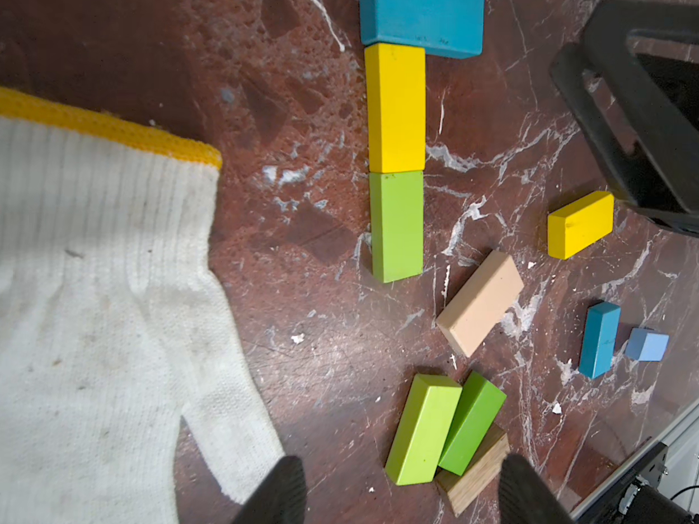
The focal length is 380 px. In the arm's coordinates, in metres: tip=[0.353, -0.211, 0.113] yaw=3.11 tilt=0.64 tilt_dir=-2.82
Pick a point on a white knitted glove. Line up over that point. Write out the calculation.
White knitted glove: at (52, 331)
Where the gripper would land: (279, 331)
Gap right in the picture ≈ -0.074 m
Gap up in the picture ≈ 0.022 m
Picture right, in the arm's axes = (cos(yaw), sin(yaw)) = (cos(3.11), sin(3.11)) = (-1.000, 0.032)
Picture up, in the arm's axes = (-sin(yaw), cos(yaw)) = (-0.032, -1.000)
Move = gap right * picture right + gap up * picture up = -0.074 * (-1.000, 0.032) + 0.022 * (-0.032, -1.000) = (0.073, -0.024) m
Target = tip + move = (0.353, -0.211) + (0.073, -0.024) = (0.426, -0.235) m
Distance to move = sqrt(0.073^2 + (-0.024)^2) = 0.077 m
Lined up to begin with (within 0.02 m)? 0.077 >= 0.02, so no
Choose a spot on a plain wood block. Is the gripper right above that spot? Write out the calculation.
Plain wood block: at (477, 308)
Where the gripper would land: (279, 331)
Gap right in the picture ≈ 0.113 m
Gap up in the picture ≈ -0.011 m (measured in the arm's xy plane; from this camera angle, the point appears above the landing spot)
Picture right, in the arm's axes = (cos(yaw), sin(yaw)) = (cos(3.11), sin(3.11)) = (-1.000, 0.032)
Picture up, in the arm's axes = (-sin(yaw), cos(yaw)) = (-0.032, -1.000)
Move = gap right * picture right + gap up * picture up = 0.113 * (-1.000, 0.032) + (-0.011) * (-0.032, -1.000) = (-0.113, 0.015) m
Target = tip + move = (0.353, -0.211) + (-0.113, 0.015) = (0.240, -0.196) m
Distance to move = sqrt((-0.113)^2 + 0.015^2) = 0.114 m
Lined up (within 0.02 m)? 0.114 >= 0.02, so no
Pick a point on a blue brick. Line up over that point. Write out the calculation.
Blue brick: at (600, 327)
Where the gripper would land: (279, 331)
Gap right in the picture ≈ 0.265 m
Gap up in the picture ≈ -0.063 m
Picture right, in the arm's axes = (cos(yaw), sin(yaw)) = (cos(3.11), sin(3.11)) = (-1.000, 0.032)
Picture up, in the arm's axes = (-sin(yaw), cos(yaw)) = (-0.032, -1.000)
Move = gap right * picture right + gap up * picture up = 0.265 * (-1.000, 0.032) + (-0.063) * (-0.032, -1.000) = (-0.263, 0.071) m
Target = tip + move = (0.353, -0.211) + (-0.263, 0.071) = (0.090, -0.140) m
Distance to move = sqrt((-0.263)^2 + 0.071^2) = 0.272 m
Lined up to begin with (within 0.02 m)? 0.272 >= 0.02, so no
